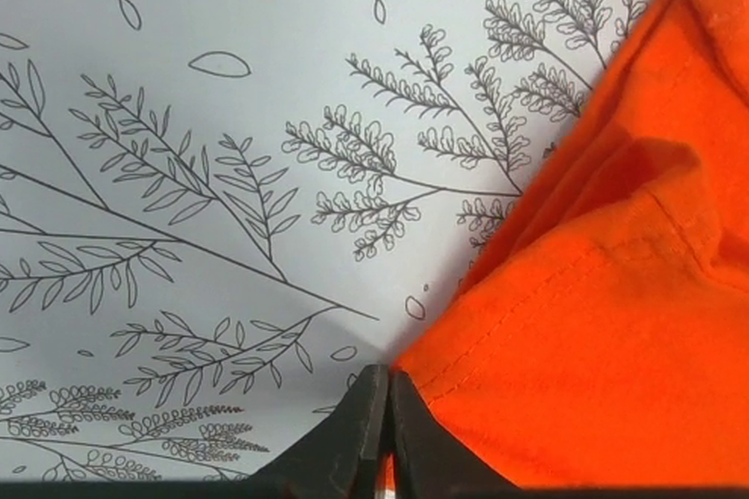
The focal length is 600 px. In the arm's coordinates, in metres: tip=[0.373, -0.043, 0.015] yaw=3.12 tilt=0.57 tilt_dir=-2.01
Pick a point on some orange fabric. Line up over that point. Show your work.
Orange fabric: at (669, 319)
Spot straight below the gripper: (384, 380)
Gap right in the picture ≈ 0.077 m
Gap up in the picture ≈ 0.013 m
Picture right, in the arm's axes = (cos(yaw), sin(yaw)) = (cos(3.12), sin(3.12)) = (-1.000, 0.022)
Picture up, in the arm's axes = (-sin(yaw), cos(yaw)) = (-0.022, -1.000)
Move = gap right · picture right + gap up · picture up = 0.077 · (-1.000, 0.022) + 0.013 · (-0.022, -1.000) = (-0.077, -0.011) m
New position = tip + move = (0.373, -0.043) + (-0.077, -0.011) = (0.296, -0.054) m
Length of the move = √((-0.077)² + (-0.011)²) = 0.078 m
Already lined up (within 0.02 m)? 0.078 ≥ 0.02, so no
